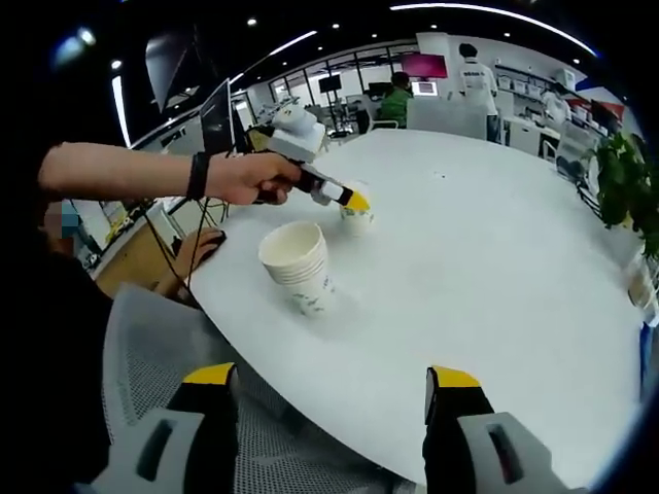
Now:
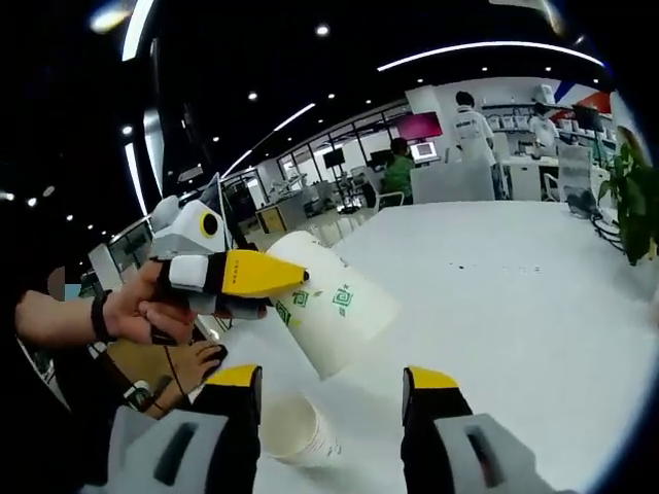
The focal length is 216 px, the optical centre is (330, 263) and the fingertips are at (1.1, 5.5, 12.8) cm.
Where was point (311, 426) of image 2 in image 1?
[313, 238]
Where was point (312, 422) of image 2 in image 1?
[315, 236]
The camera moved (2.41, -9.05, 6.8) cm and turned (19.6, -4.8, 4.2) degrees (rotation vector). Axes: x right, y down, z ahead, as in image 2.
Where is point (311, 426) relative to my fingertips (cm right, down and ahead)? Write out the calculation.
Same point in image 1: (313, 238)
Lens distortion: too large to triangulate
Depth by eye: about 16.4 cm
Right of the camera: about -1.9 cm
Down from the camera: about 15.7 cm
Offset = (right, down, depth) - fingertips = (-1.9, 15.7, 16.4) - (1.1, 5.5, 12.8) = (-3.0, 10.2, 3.6) cm
Would closing now pinch that exact spot? no
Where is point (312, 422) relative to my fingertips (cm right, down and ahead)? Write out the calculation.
Same point in image 1: (315, 236)
Lens distortion: too large to triangulate
Depth by eye: about 16.8 cm
Right of the camera: about -1.8 cm
Down from the camera: about 15.5 cm
Offset = (right, down, depth) - fingertips = (-1.8, 15.5, 16.8) - (1.1, 5.5, 12.8) = (-2.9, 10.0, 4.0) cm
Would closing now pinch that exact spot? no
